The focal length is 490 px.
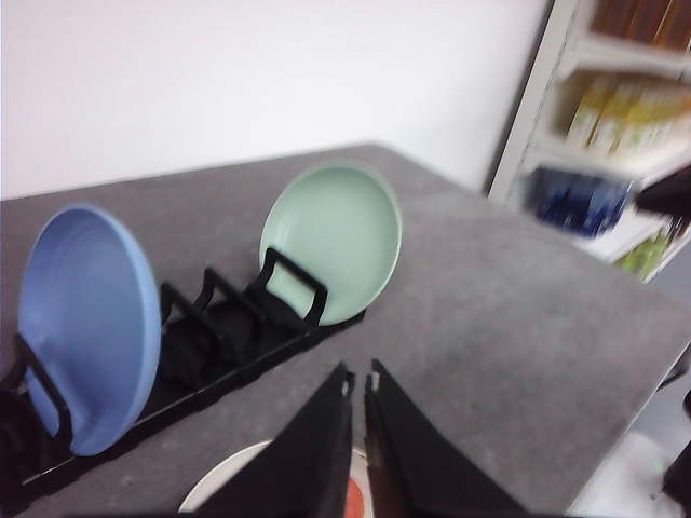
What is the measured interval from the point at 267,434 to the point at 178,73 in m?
0.62

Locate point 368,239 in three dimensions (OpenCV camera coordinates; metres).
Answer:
(0.011, -0.024, 0.598)

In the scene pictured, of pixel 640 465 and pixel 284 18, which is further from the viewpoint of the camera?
pixel 284 18

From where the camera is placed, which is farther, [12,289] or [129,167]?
[129,167]

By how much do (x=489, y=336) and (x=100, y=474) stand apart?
1.535 feet

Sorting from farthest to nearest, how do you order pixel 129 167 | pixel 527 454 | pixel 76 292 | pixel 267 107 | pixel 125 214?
1. pixel 267 107
2. pixel 129 167
3. pixel 125 214
4. pixel 527 454
5. pixel 76 292

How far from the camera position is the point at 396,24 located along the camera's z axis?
42.55 inches

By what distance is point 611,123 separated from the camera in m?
1.44

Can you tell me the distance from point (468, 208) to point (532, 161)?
0.75 metres

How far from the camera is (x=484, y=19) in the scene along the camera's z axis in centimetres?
126.3

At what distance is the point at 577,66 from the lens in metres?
1.46

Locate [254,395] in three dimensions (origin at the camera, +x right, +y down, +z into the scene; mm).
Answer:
(-108, 140, 502)

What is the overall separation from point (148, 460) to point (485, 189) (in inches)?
60.06

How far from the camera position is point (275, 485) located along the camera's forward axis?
73 mm

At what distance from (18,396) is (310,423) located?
44.2 centimetres

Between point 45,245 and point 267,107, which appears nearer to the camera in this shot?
point 45,245

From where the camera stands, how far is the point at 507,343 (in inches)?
25.75

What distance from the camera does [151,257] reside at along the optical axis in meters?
0.66

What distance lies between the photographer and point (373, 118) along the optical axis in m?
1.19

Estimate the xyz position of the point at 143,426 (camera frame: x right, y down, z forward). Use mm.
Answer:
(-190, 148, 432)

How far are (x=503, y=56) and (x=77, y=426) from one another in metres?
1.39

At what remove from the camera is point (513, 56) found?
1.43m

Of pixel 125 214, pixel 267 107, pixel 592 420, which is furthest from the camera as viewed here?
pixel 267 107
